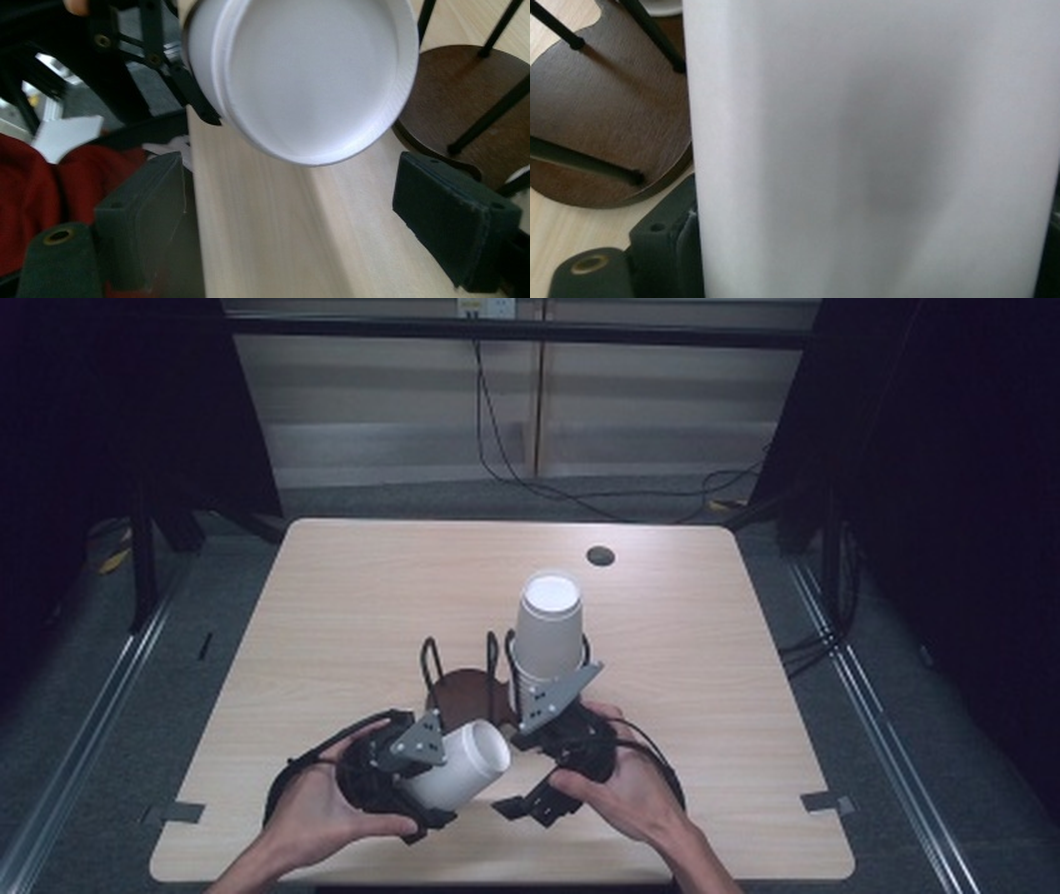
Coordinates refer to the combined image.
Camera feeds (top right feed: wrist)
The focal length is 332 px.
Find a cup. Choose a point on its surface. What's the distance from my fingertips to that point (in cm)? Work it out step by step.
Where the fingertips would meet: pixel (851, 180), depth ≈ 11.2 cm
Cup: pixel (879, 163), depth ≈ 5.0 cm
Ahead = object depth − fingertip depth = 5.0 − 11.2 = -6.2 cm
Right of the fingertips ≈ -0.2 cm
Down from the fingertips ≈ -0.6 cm
Total distance = √(ahead² + right² + down²) = √((-6.2)² + (-0.2)² + (-0.6)²) = 6.2 cm
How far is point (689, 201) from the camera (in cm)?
7.5
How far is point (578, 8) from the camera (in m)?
0.21
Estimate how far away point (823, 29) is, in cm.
4.5
